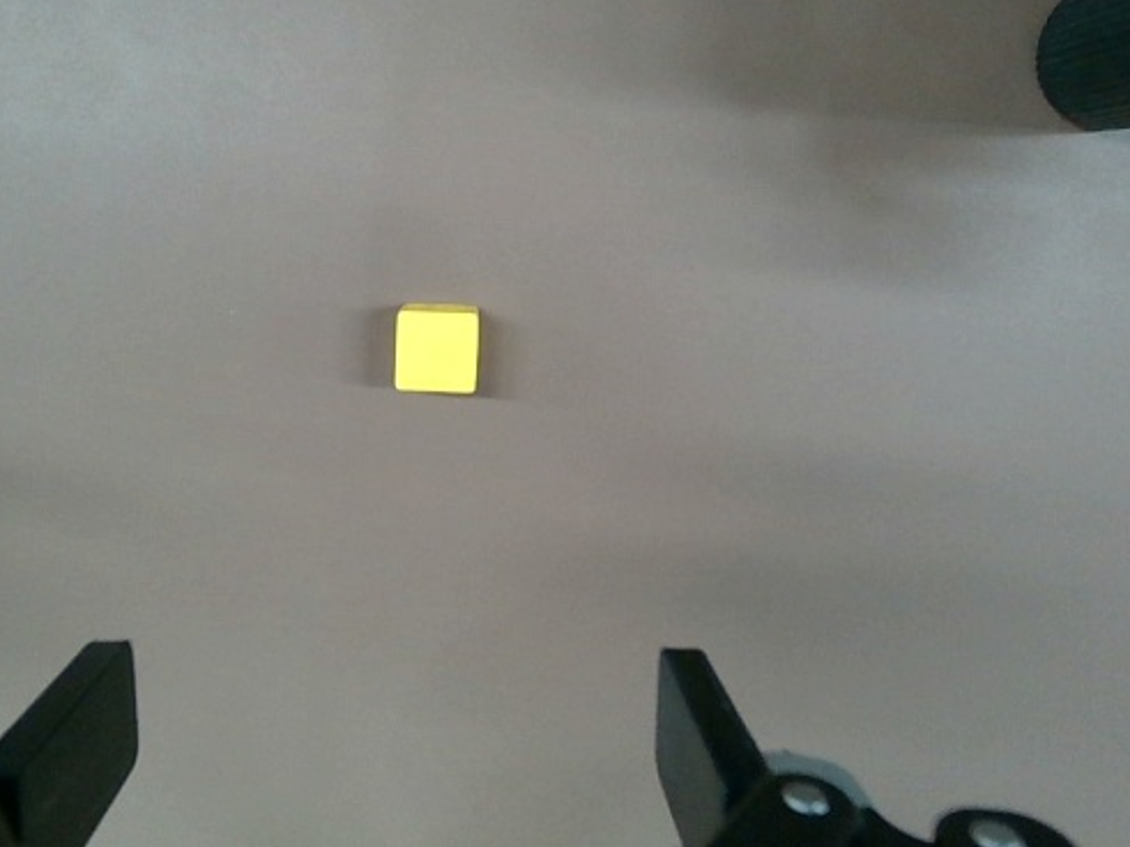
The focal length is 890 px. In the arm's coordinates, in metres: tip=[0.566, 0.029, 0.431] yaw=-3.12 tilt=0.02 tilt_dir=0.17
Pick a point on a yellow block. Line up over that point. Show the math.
Yellow block: at (436, 332)
Going straight down, the gripper lands at: (454, 369)
Error right in the image: about -0.011 m
Error up in the image: about 0.022 m
Image right, in the arm's axes = (cos(yaw), sin(yaw)) = (cos(-3.12), sin(-3.12)) = (-1.000, -0.022)
Image up, in the arm's axes = (-sin(yaw), cos(yaw)) = (0.022, -1.000)
Move = error right * image right + error up * image up = -0.011 * (-1.000, -0.022) + 0.022 * (0.022, -1.000) = (0.011, -0.022) m
Goal = tip + move = (0.566, 0.029) + (0.011, -0.022) = (0.577, 0.007) m
Length of the move = sqrt(0.011^2 + (-0.022)^2) = 0.025 m
Already lined up (within 0.02 m)? 0.025 >= 0.02, so no
